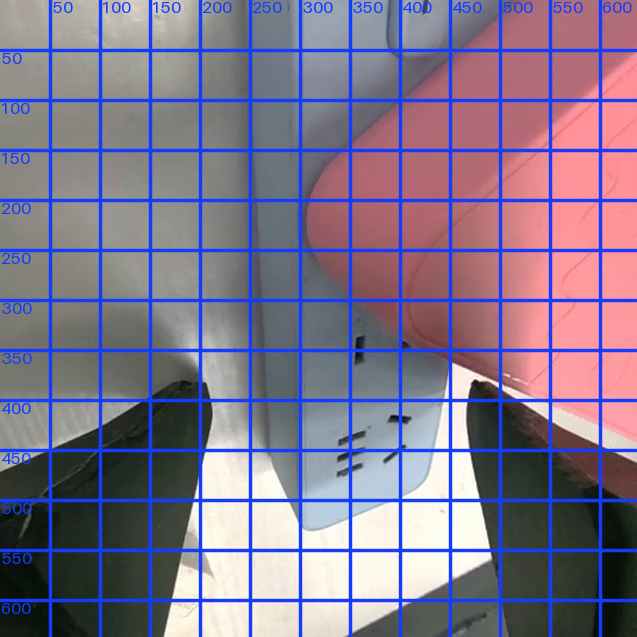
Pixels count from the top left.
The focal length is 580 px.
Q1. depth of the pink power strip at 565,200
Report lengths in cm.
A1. Estimated at 8.6 cm.

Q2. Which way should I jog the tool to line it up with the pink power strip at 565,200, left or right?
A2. right

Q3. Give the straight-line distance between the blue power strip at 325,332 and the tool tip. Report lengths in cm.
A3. Close to 3.5 cm.

